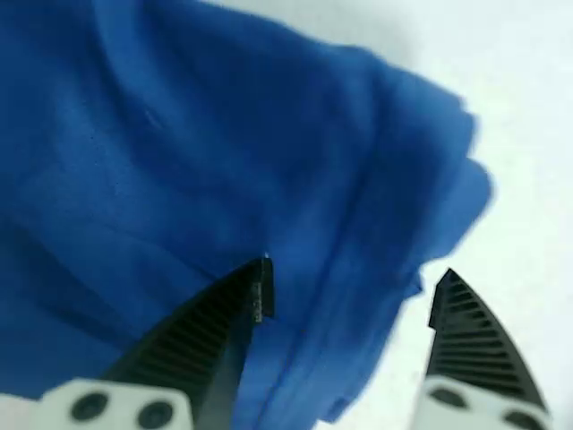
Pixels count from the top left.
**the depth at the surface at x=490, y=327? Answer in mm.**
98

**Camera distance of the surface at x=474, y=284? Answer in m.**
0.159

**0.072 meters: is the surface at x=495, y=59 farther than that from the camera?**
yes

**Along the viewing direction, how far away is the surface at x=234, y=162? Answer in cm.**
13.3

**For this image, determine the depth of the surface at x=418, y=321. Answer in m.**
0.164

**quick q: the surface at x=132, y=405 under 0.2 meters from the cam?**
yes

